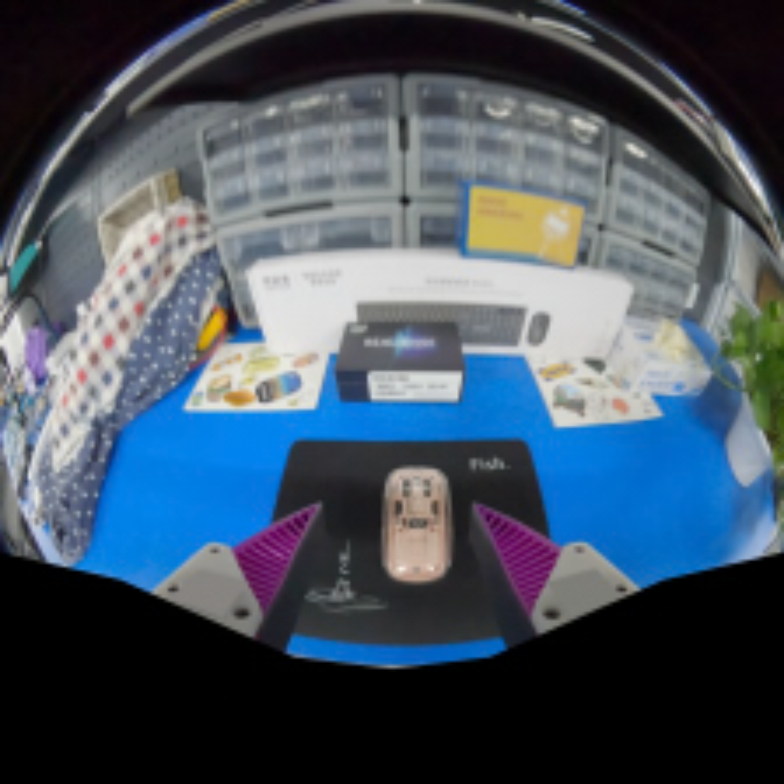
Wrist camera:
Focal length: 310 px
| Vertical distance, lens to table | 272 millimeters. |
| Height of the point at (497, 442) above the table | 0 millimeters. |
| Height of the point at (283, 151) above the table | 296 millimeters. |
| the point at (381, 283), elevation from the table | 111 millimeters. |
